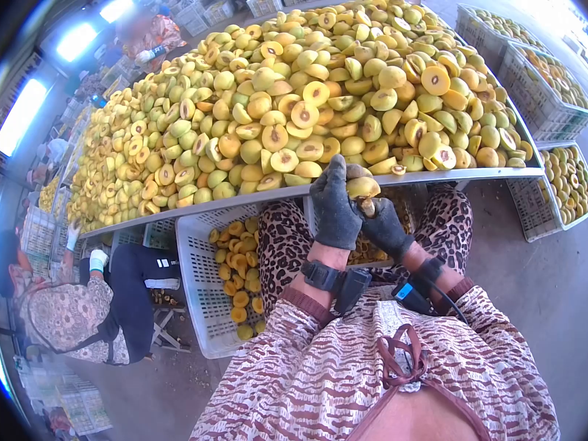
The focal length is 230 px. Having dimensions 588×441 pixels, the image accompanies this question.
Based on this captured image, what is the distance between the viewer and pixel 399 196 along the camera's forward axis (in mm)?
750

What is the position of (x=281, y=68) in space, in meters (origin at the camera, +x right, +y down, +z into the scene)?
(-0.042, -0.416, 0.515)

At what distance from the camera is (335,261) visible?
12.74 inches

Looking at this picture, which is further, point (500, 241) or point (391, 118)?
point (500, 241)

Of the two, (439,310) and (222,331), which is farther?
(222,331)

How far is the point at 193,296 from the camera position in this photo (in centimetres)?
68.7

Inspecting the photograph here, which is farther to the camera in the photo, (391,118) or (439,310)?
(391,118)

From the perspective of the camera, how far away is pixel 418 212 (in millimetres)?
628

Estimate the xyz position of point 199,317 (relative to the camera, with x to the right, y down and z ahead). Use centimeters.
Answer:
(-32.4, 32.0, 66.3)

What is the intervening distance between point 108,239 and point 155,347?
0.658 meters

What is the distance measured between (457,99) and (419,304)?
425 millimetres

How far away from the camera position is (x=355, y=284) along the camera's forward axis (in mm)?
301

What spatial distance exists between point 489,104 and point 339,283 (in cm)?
58.5

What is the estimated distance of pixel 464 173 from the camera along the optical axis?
0.377 meters

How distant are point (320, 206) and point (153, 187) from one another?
565 millimetres

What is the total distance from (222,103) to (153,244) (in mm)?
746

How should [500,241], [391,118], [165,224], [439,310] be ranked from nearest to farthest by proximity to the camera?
[439,310] → [391,118] → [500,241] → [165,224]

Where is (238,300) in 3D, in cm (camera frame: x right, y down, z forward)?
(-22.6, 31.9, 84.7)

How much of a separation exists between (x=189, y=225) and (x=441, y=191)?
0.851 m

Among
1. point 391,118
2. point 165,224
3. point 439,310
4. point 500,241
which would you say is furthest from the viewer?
point 165,224

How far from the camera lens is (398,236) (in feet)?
1.130

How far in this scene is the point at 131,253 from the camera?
638 millimetres

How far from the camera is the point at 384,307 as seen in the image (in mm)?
293
